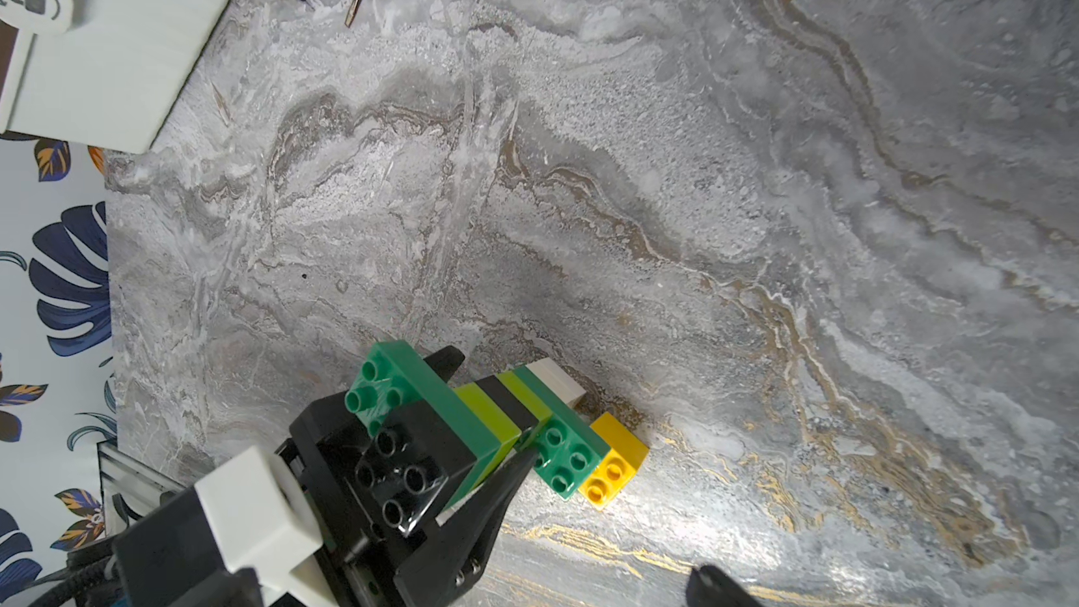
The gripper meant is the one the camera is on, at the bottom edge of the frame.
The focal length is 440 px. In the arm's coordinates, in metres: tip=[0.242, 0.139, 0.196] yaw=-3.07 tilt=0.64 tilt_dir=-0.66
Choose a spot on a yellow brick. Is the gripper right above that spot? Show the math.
Yellow brick: pixel (627, 452)
Where the gripper would land: (638, 420)
Gap right in the picture ≈ 0.000 m
Gap up in the picture ≈ -0.010 m
Picture right, in the arm's axes = (cos(yaw), sin(yaw)) = (cos(-3.07), sin(-3.07)) = (-0.997, -0.072)
Picture up, in the arm's axes = (-sin(yaw), cos(yaw)) = (0.072, -0.997)
Move = gap right × picture right + gap up × picture up = 0.000 × (-0.997, -0.072) + (-0.010) × (0.072, -0.997) = (-0.001, 0.010) m
Goal = tip + move = (0.242, 0.139) + (-0.001, 0.010) = (0.241, 0.149) m
Distance to move = √((-0.001)² + 0.010²) = 0.010 m
Lined up (within 0.02 m)? 0.010 < 0.02, so yes
